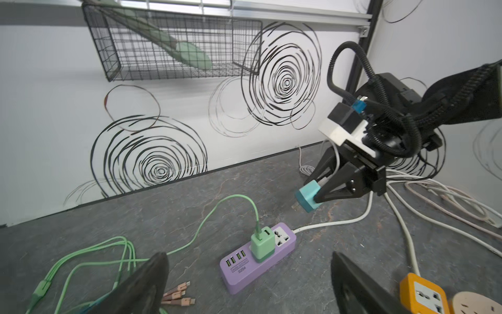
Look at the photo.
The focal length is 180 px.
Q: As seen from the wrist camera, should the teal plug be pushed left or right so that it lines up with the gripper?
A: left
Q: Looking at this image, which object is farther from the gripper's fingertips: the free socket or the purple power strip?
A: the free socket
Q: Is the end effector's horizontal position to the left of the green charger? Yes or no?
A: yes
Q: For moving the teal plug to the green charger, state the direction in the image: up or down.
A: down
